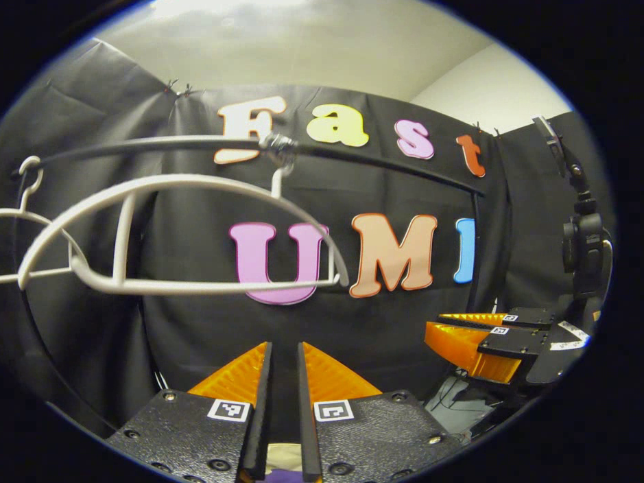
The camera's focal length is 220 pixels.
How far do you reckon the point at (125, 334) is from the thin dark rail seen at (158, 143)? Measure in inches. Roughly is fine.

27 inches

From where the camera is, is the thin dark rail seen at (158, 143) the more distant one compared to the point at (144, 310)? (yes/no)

no

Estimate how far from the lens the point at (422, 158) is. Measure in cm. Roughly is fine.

75 centimetres

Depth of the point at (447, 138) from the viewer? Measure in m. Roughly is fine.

0.77 metres

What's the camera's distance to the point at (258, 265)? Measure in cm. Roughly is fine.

62 centimetres

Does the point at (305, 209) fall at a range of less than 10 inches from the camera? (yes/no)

no

